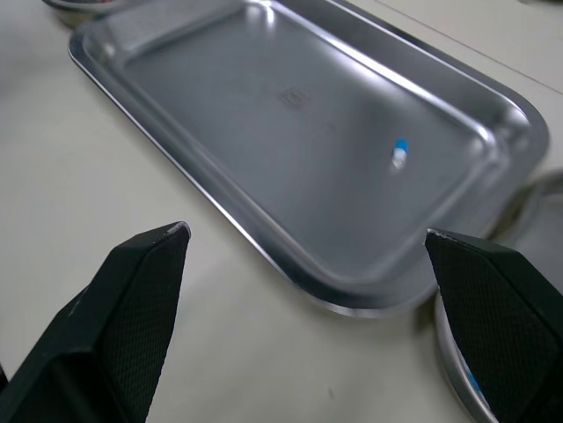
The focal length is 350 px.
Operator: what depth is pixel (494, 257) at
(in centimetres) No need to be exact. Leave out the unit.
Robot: 7
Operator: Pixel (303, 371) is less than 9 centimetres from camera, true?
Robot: No.
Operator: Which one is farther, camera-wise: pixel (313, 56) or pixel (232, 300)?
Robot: pixel (313, 56)
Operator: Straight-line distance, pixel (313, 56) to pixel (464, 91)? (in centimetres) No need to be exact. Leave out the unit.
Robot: 12
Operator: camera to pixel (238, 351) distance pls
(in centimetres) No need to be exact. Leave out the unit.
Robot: 16
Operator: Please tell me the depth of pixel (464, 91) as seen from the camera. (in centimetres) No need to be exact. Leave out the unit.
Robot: 24
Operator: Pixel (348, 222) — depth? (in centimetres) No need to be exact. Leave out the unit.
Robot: 20
